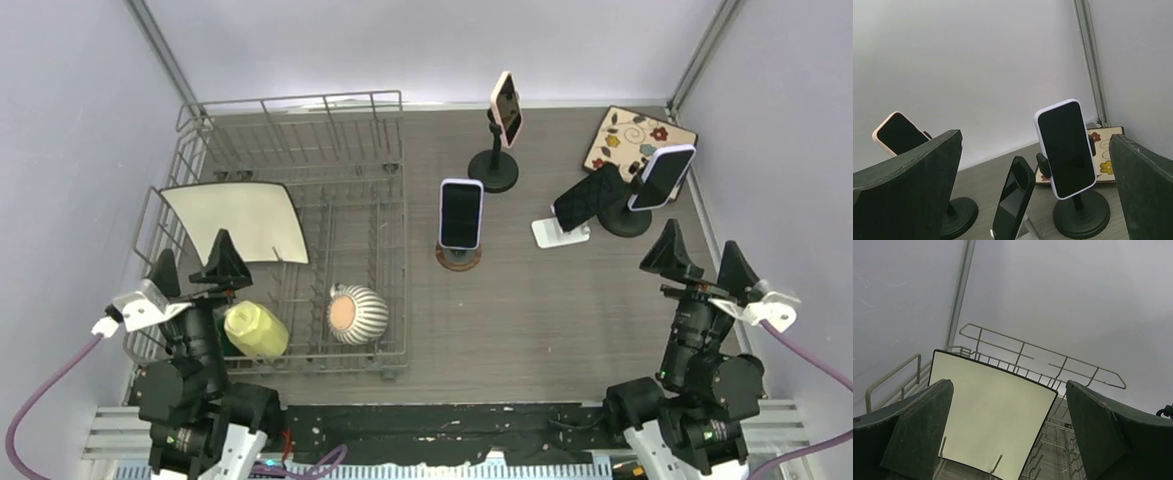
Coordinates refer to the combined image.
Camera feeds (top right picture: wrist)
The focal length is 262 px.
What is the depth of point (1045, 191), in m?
0.592
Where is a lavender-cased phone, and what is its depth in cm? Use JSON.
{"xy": [1066, 149], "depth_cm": 38.5}
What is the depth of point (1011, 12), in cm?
67.6
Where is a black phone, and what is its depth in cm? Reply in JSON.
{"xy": [1013, 205], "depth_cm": 40.2}
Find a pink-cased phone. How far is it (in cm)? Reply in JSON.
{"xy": [897, 132], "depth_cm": 47.1}
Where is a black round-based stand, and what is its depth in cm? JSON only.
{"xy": [1080, 215], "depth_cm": 48.6}
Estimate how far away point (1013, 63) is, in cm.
72.9
